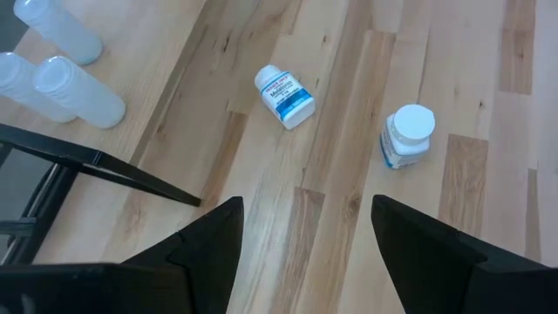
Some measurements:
Please report the left/right offset of the white cap at [270, 71] from the gripper. In centimeters, please.
Close to 2.6 cm left.
Give me the in-plane correction for aiming the gripper at the small pale-capped medicine bottle at [289, 101]. In centimeters, please.
Translate 0.1 cm left and 0.2 cm up.
Approach-axis distance from fingertips to the white cap at [270, 71], please. In centimeters, please.
It's 30.3 cm.
Question for the scene: gripper goes 10 cm ahead in its facing direction — is the small pale-capped medicine bottle at [289, 101] still beyond it? (Y/N)
Y
